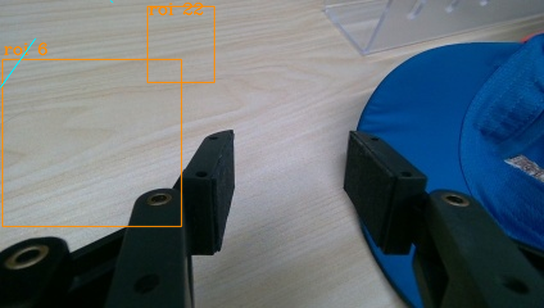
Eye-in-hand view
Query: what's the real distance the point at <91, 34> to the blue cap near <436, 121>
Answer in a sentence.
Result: The vector from the point at <91, 34> to the blue cap near <436, 121> has a length of 226 mm.
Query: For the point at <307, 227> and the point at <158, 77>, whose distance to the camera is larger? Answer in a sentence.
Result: Depth comparison of the point at <307, 227> and the point at <158, 77>: the farther is the point at <158, 77>.
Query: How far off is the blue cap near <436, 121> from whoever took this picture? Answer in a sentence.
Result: The depth of the blue cap near <436, 121> is 152 mm.
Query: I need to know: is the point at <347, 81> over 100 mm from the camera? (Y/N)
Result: Y
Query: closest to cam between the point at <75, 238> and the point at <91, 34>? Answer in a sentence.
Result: Between the point at <75, 238> and the point at <91, 34>, the one that comes first in depth is the point at <75, 238>.
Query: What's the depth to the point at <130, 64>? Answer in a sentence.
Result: The distance between the lens and the point at <130, 64> is 177 mm.
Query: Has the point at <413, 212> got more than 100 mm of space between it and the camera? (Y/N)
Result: N
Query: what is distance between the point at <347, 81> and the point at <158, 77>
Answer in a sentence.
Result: The segment joining the point at <347, 81> and the point at <158, 77> has a length of 126 mm.
